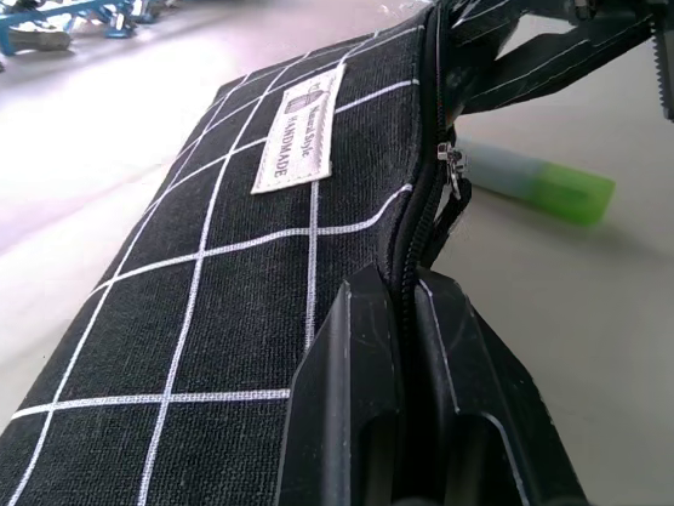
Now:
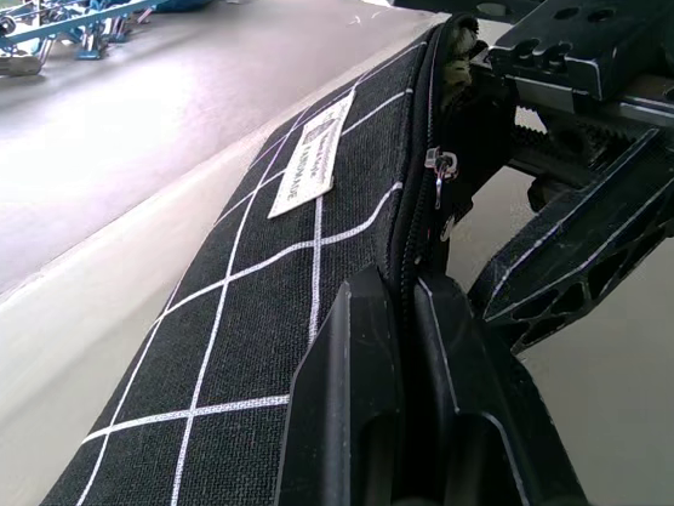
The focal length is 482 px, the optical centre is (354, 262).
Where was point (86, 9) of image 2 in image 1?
out of view
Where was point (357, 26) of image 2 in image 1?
[383, 14]
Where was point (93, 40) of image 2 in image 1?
[123, 20]
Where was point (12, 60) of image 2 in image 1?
[43, 34]
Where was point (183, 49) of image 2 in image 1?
[209, 31]
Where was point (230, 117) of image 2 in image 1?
hidden
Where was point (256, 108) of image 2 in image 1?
hidden
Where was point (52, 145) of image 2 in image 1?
[75, 113]
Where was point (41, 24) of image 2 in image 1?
[72, 1]
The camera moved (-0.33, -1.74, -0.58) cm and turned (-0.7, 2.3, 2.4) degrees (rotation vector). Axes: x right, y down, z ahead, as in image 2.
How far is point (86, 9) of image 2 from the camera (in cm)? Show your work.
Match in image 1: out of view, so can't triangulate
Estimated depth ≈ 43.6 cm
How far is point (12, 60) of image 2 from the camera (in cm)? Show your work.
Match in image 1: (43, 34)
Lens distortion: small
Without the rotation = (43, 34) rotated by (0.7, -2.3, -2.4) degrees = (3, 34)
Disparity in y = 34 - 60 = -26 px
Pixels from centre = 34 - 262 = -228 px
Depth = (focal length * move down - pixels from centre * move ahead) / disparity = (482 * (-1.74) - (-228) * (-0.58)) / (-26) = (-838.68 - 132.24) / (-26) = -970.92 / (-26) = 37.3 cm
